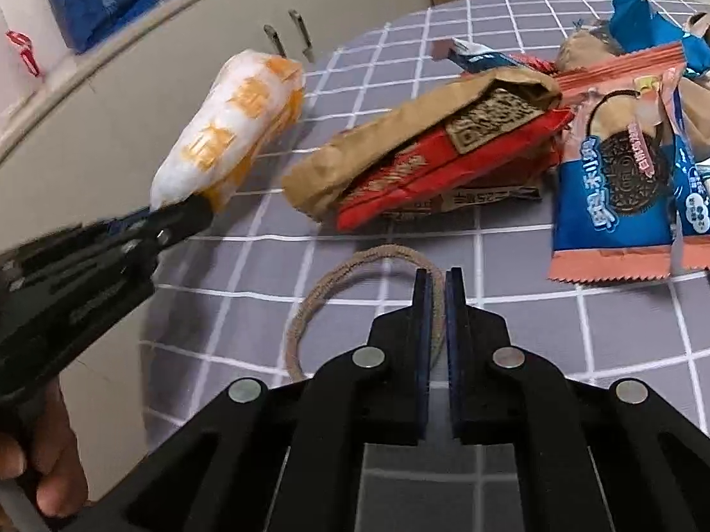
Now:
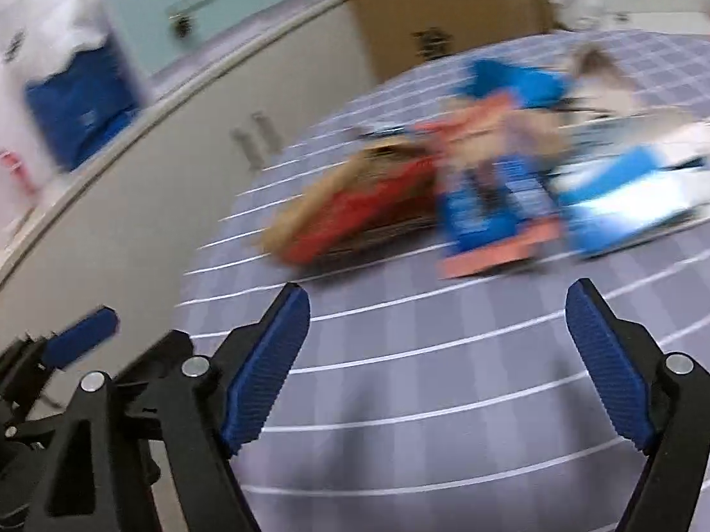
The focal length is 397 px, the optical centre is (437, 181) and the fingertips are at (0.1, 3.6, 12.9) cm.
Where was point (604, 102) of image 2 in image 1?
out of view
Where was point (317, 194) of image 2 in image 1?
[392, 128]
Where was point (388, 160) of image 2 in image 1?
[501, 102]
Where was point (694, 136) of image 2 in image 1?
out of view
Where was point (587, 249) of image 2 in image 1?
out of view
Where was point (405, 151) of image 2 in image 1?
[526, 95]
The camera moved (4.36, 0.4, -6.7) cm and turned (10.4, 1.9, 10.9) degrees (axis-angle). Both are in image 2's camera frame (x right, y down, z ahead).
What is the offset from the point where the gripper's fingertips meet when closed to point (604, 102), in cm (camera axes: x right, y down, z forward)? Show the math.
Match in image 1: out of view, so can't triangulate
Depth by eye ≈ 28.8 cm
Right of the camera ≈ 13.1 cm
Down from the camera ≈ -6.2 cm
Offset = (right, down, depth) - fingertips = (13.1, -6.2, 28.8) - (0.1, 3.6, 12.9) = (13.0, -9.8, 15.9) cm
Is that point where the fingertips would close? no
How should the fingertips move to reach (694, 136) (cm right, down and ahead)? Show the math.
Match in image 1: out of view, so can't triangulate
Depth by eye ≈ 19.3 cm
Right of the camera ≈ 14.8 cm
Down from the camera ≈ -2.6 cm
Offset = (right, down, depth) - fingertips = (14.8, -2.6, 19.3) - (0.1, 3.6, 12.9) = (14.7, -6.2, 6.4) cm
Is that point where the fingertips would close? no
